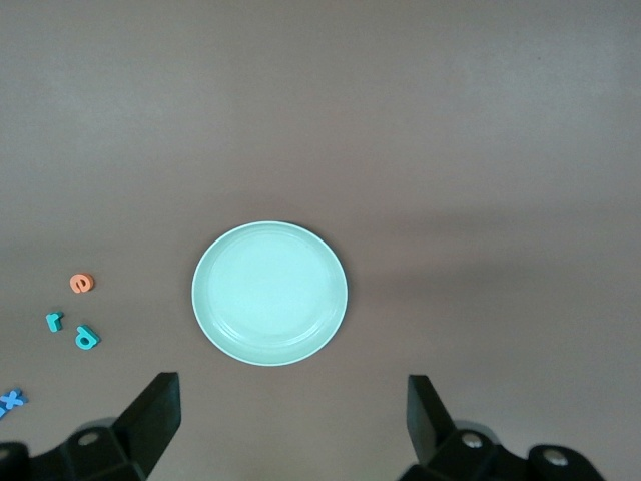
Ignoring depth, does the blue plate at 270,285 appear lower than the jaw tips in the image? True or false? False.
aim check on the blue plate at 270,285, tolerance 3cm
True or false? False.
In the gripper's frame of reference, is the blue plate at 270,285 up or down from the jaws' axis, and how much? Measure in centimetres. 3.8cm down.
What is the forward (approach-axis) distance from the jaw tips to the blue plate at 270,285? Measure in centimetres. 35.2cm.
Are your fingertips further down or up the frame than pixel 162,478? Up.
